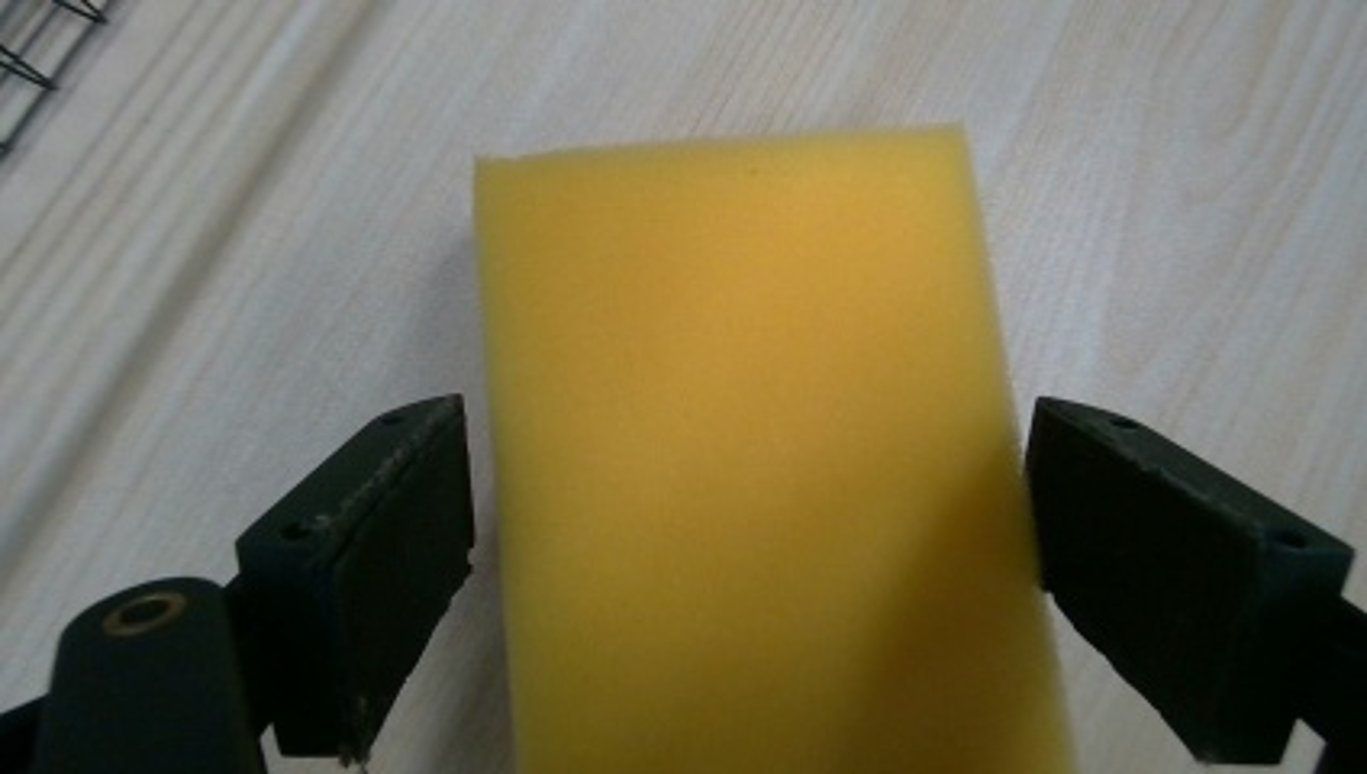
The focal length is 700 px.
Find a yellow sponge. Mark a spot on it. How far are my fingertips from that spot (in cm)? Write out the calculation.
Where the fingertips would meet: pixel (743, 433), depth ≈ 11.4 cm
Yellow sponge: pixel (759, 469), depth ≈ 9.1 cm
Ahead = object depth - fingertip depth = 9.1 - 11.4 = -2.3 cm
Right of the fingertips ≈ 0.0 cm
Down from the fingertips ≈ 0.3 cm
Distance = √(ahead² + right² + down²) = √((-2.3)² + 0.0² + 0.3²) = 2.3 cm
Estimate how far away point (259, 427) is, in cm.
11.5
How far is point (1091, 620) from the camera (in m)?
0.080
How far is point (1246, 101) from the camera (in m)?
0.138
